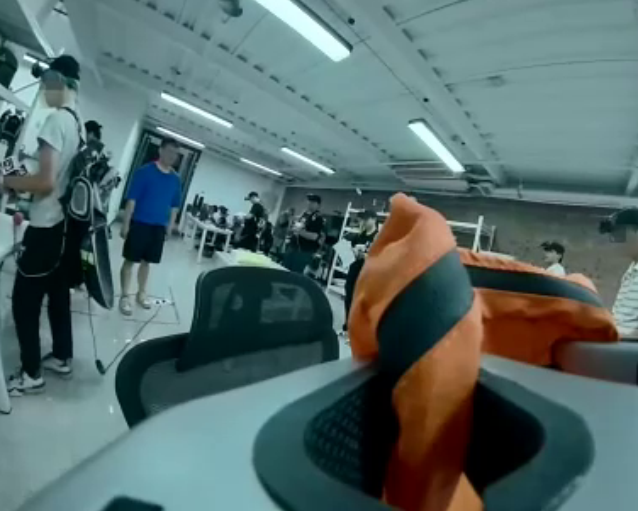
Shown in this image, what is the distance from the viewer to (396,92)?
7.963ft

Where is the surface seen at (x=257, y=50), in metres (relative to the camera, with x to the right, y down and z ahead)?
(-0.871, -2.261, 2.496)

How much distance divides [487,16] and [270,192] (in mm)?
4996

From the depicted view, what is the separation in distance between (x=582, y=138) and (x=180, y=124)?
22.642 ft

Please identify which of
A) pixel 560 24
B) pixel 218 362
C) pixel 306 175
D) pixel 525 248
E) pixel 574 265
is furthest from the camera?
pixel 306 175

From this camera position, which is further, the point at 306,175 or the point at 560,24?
the point at 306,175

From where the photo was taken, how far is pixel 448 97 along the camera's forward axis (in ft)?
6.686

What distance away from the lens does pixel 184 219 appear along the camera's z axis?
6288 mm

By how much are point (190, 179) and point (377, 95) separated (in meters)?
4.492

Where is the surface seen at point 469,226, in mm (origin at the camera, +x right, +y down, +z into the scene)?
(2210, -404, 3336)

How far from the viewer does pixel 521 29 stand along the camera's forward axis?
964 mm

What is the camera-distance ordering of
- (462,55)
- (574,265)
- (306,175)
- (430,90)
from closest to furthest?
(462,55), (430,90), (574,265), (306,175)

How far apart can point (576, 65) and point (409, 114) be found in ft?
6.626

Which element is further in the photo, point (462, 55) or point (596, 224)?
point (596, 224)

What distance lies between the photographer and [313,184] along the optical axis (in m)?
5.284

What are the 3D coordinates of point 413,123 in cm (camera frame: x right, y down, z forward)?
(91.4, -139.0, 231.0)

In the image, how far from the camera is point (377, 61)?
6.706ft

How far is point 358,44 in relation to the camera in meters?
1.904

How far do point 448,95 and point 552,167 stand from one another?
6.626 ft

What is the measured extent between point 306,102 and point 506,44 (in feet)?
9.077

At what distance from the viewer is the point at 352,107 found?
3.130 metres

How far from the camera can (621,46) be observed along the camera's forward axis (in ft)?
1.748

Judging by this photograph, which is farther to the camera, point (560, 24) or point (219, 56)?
point (219, 56)
